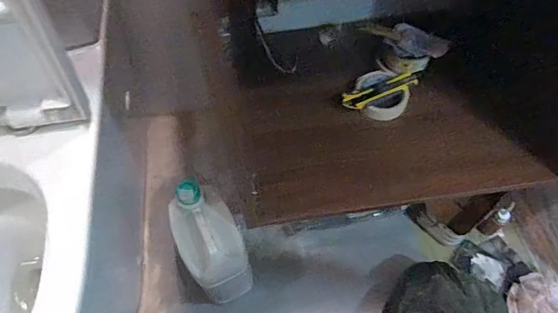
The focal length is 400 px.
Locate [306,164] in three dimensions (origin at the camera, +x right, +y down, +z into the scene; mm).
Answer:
(62, 17, 901)

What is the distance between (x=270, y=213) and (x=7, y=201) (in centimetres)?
49.8

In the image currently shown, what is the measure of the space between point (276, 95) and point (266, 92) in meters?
0.024

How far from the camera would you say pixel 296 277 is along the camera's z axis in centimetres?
89.8

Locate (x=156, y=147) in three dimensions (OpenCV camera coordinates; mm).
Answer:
(-311, -22, 1026)

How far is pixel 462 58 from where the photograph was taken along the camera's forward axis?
2.396ft

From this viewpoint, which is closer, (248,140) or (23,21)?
(23,21)

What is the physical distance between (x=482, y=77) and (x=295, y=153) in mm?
394

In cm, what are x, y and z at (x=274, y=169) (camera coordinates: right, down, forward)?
(-1.0, 3.0, 90.6)

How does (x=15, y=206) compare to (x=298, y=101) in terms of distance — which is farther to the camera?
(x=298, y=101)

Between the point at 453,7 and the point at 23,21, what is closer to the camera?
the point at 23,21

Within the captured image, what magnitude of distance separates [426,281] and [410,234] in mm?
185

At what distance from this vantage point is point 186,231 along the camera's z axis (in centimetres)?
70.2

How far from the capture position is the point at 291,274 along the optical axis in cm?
89.9

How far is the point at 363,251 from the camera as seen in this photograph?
912 mm

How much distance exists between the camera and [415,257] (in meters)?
0.892

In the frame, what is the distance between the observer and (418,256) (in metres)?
0.890

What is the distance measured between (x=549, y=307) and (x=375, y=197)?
384 millimetres

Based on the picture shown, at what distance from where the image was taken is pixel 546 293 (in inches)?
31.15

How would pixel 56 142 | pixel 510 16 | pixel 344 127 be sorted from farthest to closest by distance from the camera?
pixel 344 127 > pixel 510 16 > pixel 56 142

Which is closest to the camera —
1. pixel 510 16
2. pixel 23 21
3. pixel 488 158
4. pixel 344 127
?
pixel 23 21

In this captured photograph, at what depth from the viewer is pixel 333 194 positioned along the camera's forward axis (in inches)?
35.93

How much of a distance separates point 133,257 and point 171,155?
28.2cm
